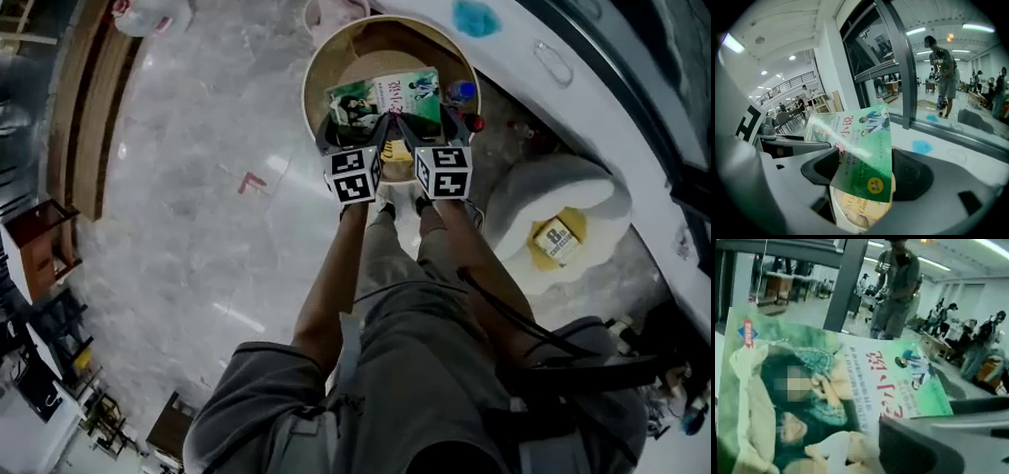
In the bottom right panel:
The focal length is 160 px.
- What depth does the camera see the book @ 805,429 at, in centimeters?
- Somewhere near 9.7 centimeters.
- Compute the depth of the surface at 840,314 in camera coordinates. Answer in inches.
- Roughly 28.6 inches from the viewpoint.
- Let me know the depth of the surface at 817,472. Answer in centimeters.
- Roughly 9.1 centimeters.
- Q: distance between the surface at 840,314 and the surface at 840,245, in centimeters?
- Straight line: 31.4 centimeters.
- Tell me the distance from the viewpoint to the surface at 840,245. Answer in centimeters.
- Close to 62.7 centimeters.
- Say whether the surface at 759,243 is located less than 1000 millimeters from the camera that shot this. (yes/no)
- Yes
